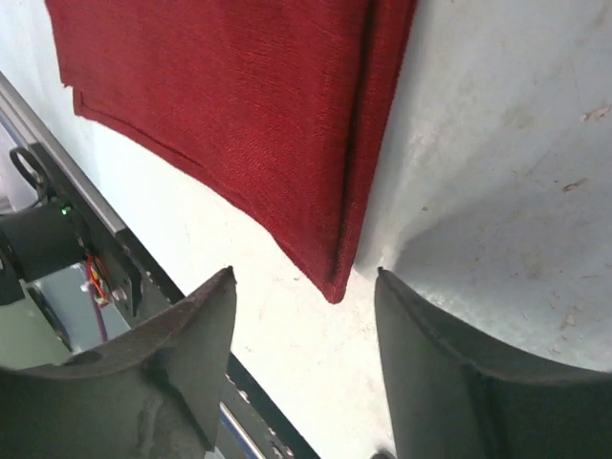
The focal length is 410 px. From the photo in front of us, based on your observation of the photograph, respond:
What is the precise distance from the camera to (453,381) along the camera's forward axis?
0.069 meters

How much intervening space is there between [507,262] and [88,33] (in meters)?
0.245

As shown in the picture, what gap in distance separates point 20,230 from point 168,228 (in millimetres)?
168

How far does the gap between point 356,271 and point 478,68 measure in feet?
0.286

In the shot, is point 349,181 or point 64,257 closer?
point 349,181

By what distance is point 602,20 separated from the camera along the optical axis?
0.274 feet

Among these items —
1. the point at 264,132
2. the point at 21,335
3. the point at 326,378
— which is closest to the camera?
the point at 264,132

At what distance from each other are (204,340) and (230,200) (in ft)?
0.339

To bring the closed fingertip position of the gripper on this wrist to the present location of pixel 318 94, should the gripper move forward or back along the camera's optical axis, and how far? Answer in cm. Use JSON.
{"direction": "back", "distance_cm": 2.3}

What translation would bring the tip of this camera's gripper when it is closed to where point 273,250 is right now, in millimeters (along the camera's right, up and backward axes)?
(-16, 7, -50)

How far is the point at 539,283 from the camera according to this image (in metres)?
0.114

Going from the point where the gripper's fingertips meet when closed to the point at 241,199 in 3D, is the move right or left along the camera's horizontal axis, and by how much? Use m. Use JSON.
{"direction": "left", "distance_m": 0.029}

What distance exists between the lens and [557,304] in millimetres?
113

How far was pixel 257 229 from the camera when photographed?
203 millimetres

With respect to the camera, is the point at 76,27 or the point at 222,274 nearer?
the point at 222,274

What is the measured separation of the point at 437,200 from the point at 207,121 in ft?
0.355

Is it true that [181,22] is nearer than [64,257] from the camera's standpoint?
Yes

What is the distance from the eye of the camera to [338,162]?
5.30 inches

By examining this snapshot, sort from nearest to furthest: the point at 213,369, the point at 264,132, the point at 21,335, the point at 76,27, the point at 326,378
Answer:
the point at 213,369 < the point at 264,132 < the point at 326,378 < the point at 76,27 < the point at 21,335

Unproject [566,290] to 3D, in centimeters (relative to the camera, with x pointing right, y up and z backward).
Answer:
(7.0, -1.6, -11.0)

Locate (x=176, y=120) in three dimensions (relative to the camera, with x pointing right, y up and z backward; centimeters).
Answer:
(-6.3, 5.3, -20.1)

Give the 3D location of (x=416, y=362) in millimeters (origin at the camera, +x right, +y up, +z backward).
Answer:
(25, -30, -93)

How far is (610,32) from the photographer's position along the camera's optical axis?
0.274 ft

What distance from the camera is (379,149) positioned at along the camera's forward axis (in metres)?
0.133

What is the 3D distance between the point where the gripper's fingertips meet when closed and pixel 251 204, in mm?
47

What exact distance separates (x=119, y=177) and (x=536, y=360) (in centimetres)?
29.7

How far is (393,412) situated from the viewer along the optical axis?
0.116 meters
